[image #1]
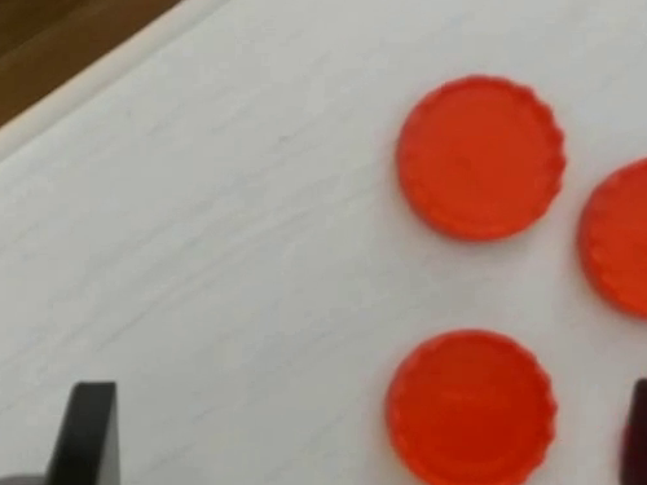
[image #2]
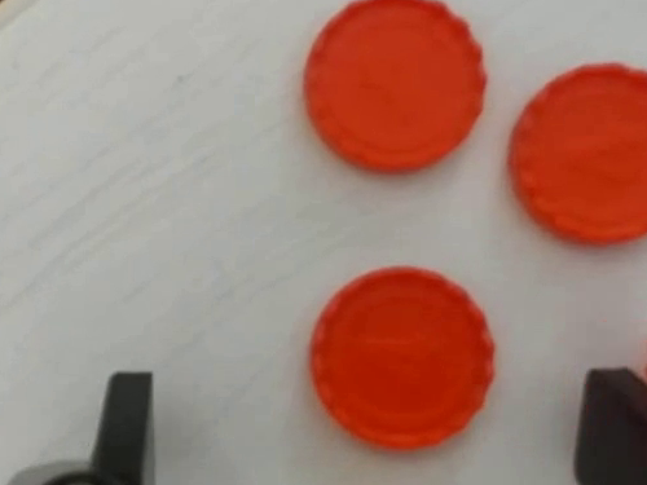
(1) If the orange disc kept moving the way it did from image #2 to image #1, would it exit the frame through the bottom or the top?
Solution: the top
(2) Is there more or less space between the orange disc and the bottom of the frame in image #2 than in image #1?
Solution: less
